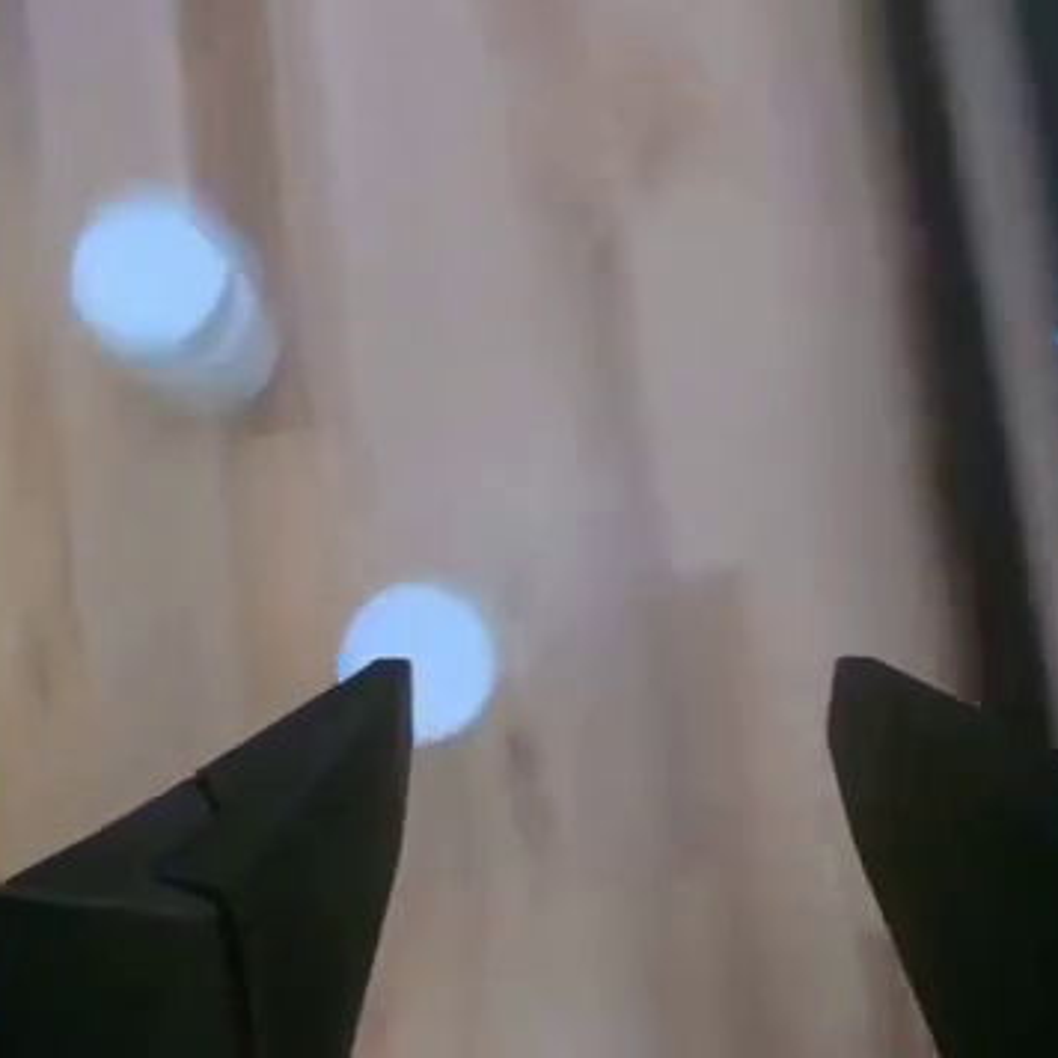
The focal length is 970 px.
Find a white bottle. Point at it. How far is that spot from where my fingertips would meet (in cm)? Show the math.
Where the fingertips would meet: at (629, 696), depth ≈ 10.9 cm
White bottle: at (167, 301), depth ≈ 22.5 cm
Ahead = object depth - fingertip depth = 22.5 - 10.9 = 11.6 cm
Right of the fingertips ≈ -9.6 cm
Down from the fingertips ≈ -7.2 cm
Distance = √(ahead² + right² + down²) = √(11.6² + (-9.6)² + (-7.2)²) = 16.7 cm
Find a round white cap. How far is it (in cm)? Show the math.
Position in the image: (420, 625)
Opposite edges: (367, 607), (486, 709)
Span in pixels = √((486 - 367)² + (709 - 607)²) = 157 px
True span ≈ 3.7 cm
Distance from the camera = focal length · true span / span in pixels = 970 · 3.7 / 157 = 22.9 cm
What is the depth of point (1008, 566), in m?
0.313
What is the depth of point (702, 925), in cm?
29.5
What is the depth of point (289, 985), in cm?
6.9
